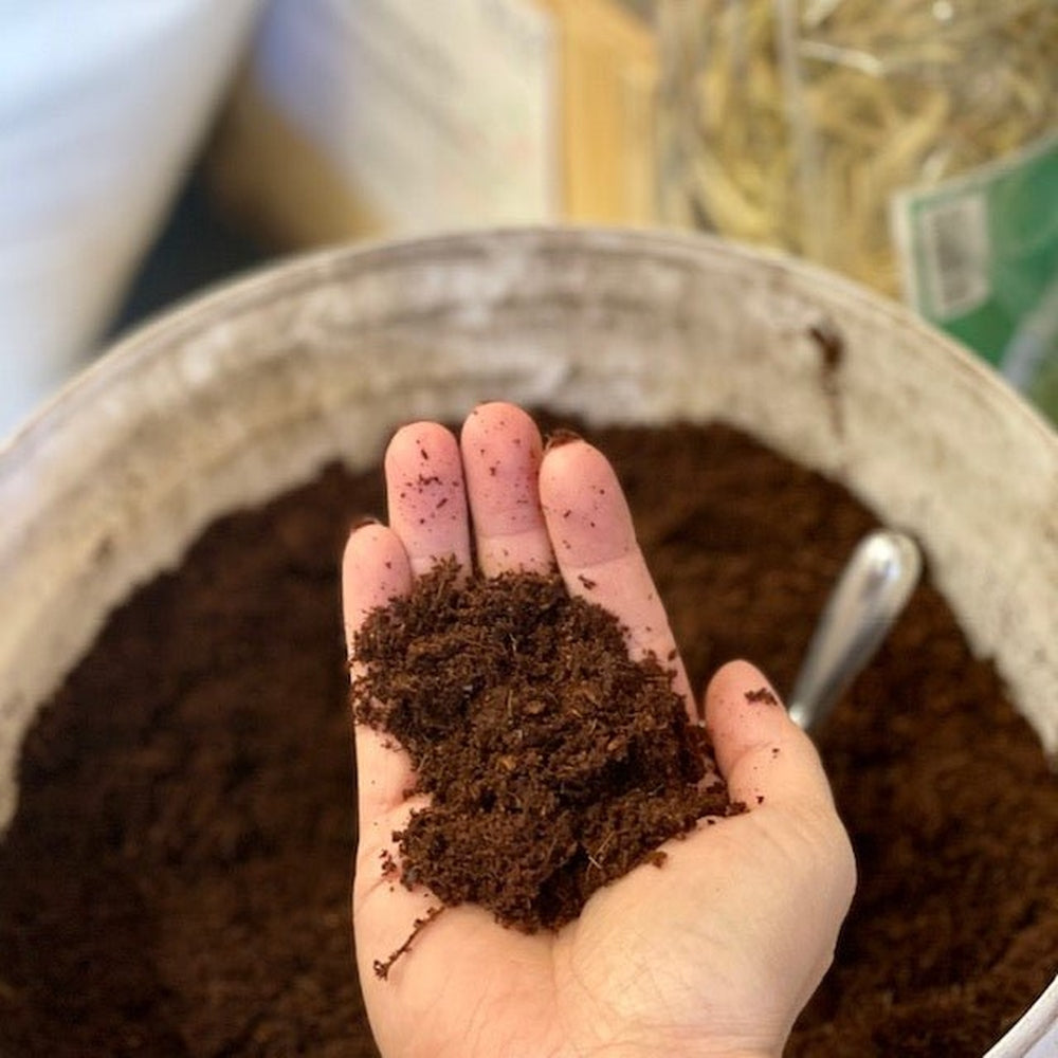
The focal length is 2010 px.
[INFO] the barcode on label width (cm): 2.6
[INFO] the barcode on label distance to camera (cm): 77.6
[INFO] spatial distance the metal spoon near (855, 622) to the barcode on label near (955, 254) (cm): 17.2
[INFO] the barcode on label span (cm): 4.6
